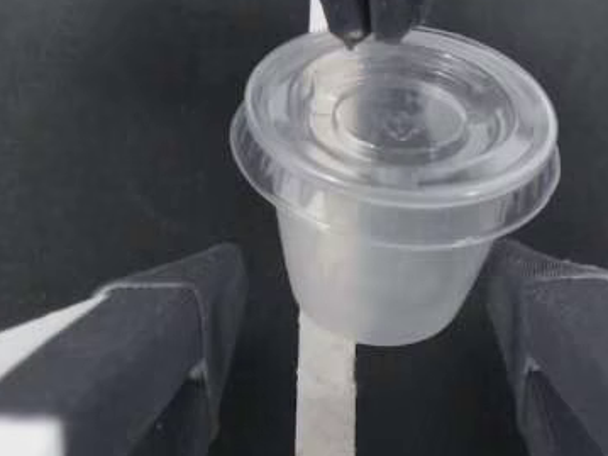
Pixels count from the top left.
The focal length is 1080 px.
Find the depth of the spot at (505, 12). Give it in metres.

About 0.190 metres

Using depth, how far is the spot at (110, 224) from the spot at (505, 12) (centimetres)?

About 7.8 centimetres

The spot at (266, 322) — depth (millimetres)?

About 169 millimetres

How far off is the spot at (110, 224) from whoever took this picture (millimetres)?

About 177 millimetres

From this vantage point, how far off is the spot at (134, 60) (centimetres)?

About 18.9 centimetres

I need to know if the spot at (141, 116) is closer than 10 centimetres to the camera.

No

